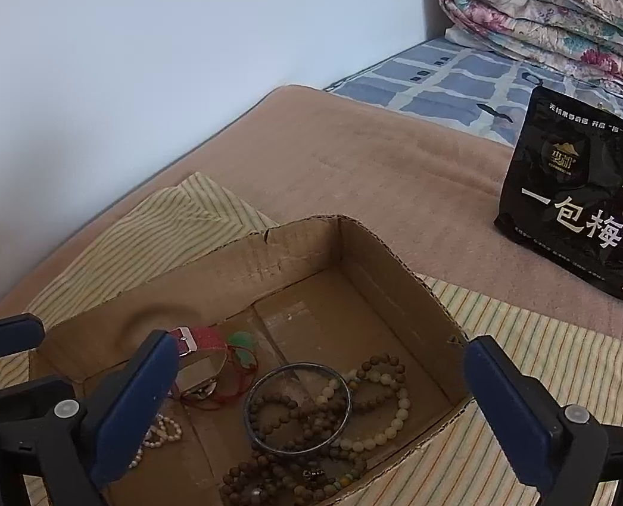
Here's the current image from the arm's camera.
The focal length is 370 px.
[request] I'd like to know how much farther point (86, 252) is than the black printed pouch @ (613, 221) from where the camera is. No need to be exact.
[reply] 0.10 meters.
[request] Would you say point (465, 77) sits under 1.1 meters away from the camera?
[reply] Yes.
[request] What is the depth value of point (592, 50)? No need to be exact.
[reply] 0.65 meters.
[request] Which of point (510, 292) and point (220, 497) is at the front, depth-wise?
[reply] Point (220, 497).
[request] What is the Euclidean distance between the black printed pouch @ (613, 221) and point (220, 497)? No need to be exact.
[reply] 0.38 meters.
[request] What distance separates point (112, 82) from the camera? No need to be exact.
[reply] 0.35 meters.
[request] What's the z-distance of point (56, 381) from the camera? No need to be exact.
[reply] 0.11 meters.
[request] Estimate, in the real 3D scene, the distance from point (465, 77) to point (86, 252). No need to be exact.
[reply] 0.77 meters.
